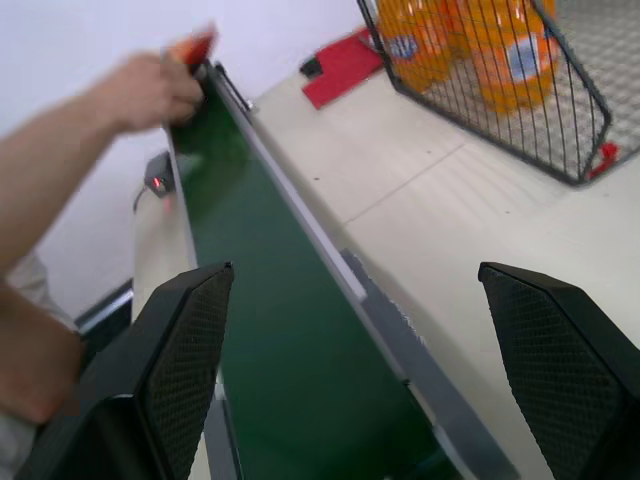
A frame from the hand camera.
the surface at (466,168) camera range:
32.4 cm
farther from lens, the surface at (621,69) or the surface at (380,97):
the surface at (380,97)
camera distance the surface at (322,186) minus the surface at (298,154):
-6.5 cm
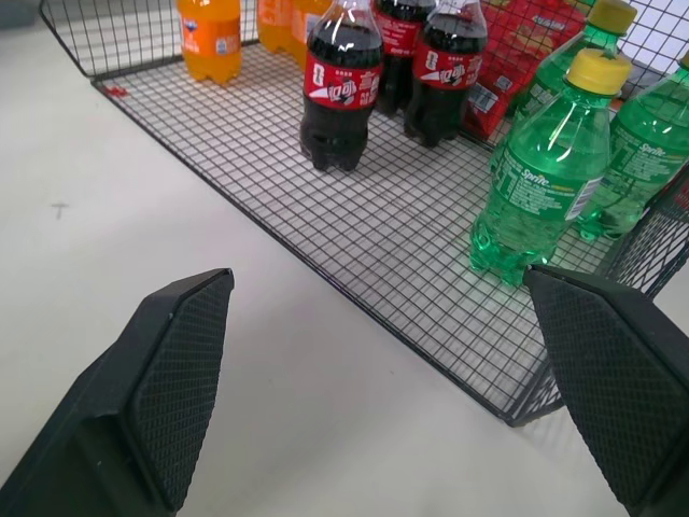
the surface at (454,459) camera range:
22.1 cm
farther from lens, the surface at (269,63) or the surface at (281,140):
the surface at (269,63)
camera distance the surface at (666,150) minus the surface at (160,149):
-7.5 cm
